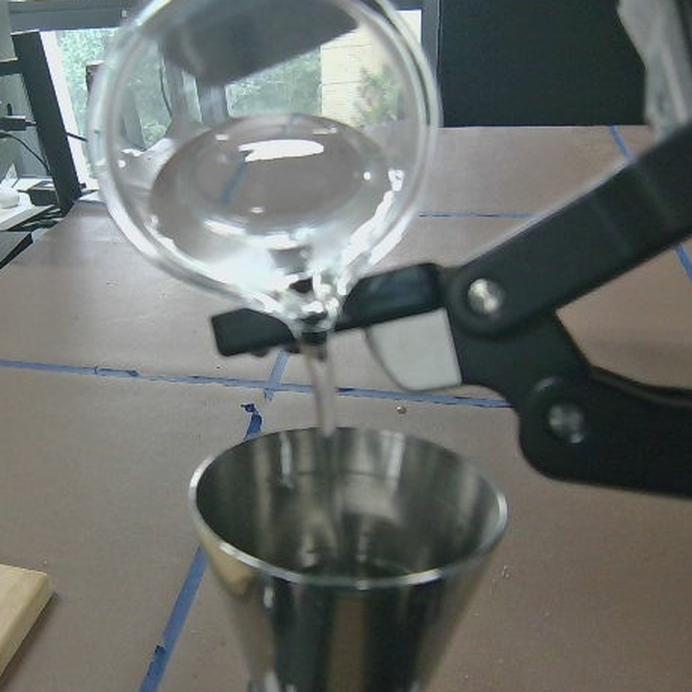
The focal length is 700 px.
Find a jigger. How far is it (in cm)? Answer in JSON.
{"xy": [346, 542], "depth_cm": 19.3}
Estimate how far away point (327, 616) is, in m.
0.147
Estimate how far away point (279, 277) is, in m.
0.114
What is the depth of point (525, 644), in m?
0.397
